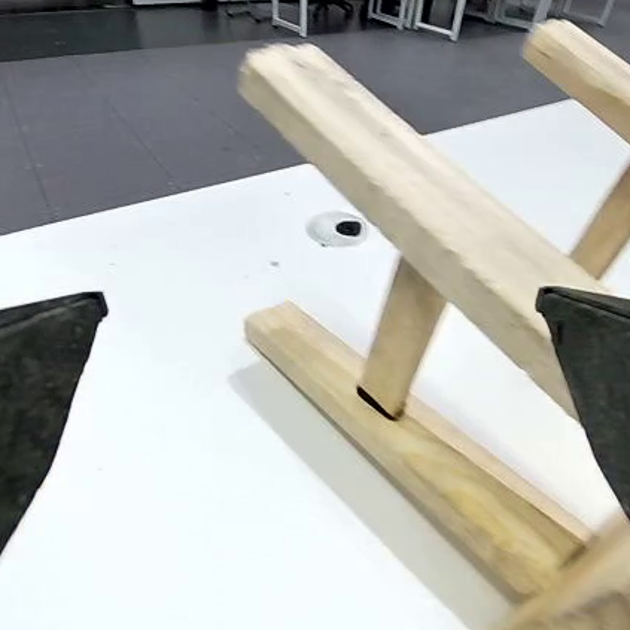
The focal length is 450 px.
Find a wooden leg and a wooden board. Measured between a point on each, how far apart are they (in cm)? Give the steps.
Wooden leg: at (413, 310), depth ≈ 20.3 cm
Wooden board: at (499, 527), depth ≈ 20.9 cm
Difference across the image ≈ 10.9 cm
Depth difference = 20.9 − 20.3 = 0.6 cm
Total distance = √(difference across the image² + depth difference²) = √(10.9² + 0.6²) = 10.9 cm
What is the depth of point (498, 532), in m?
0.21
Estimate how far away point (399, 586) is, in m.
0.21
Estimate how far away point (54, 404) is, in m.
0.08
